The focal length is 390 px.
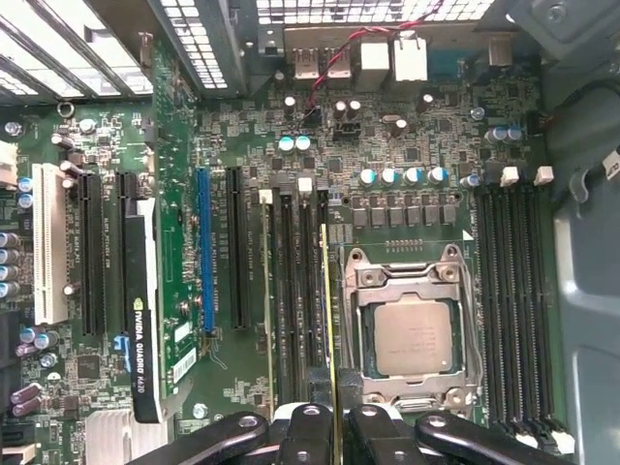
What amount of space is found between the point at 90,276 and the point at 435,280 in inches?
7.60

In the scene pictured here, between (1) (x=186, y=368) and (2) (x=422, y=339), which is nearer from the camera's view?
(1) (x=186, y=368)

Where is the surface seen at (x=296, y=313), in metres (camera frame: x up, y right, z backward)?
(-0.042, -0.006, -0.217)

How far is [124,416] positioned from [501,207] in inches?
9.51

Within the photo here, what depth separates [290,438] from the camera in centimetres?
9.1

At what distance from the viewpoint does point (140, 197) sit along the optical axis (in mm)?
220

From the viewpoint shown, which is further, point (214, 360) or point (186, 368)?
point (214, 360)

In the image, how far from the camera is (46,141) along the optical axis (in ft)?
0.72

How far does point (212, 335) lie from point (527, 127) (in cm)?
22.4

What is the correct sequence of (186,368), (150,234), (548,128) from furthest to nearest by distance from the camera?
1. (548,128)
2. (186,368)
3. (150,234)

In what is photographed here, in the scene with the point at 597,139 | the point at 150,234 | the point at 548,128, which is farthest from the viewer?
the point at 548,128

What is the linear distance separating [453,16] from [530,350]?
18.8 cm

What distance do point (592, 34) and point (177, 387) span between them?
0.777 feet

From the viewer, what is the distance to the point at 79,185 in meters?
0.21

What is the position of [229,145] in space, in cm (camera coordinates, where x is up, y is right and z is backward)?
(5.4, -4.6, -22.3)

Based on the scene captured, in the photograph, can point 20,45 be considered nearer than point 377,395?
Yes

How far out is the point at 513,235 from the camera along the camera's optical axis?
0.737 ft

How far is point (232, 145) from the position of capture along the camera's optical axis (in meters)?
0.22

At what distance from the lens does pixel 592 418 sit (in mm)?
207

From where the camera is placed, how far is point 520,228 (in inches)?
8.83

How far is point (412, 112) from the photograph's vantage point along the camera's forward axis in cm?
22.8

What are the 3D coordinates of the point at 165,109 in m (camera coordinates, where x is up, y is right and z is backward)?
(0.053, -0.060, -0.159)

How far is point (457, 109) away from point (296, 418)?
0.657ft
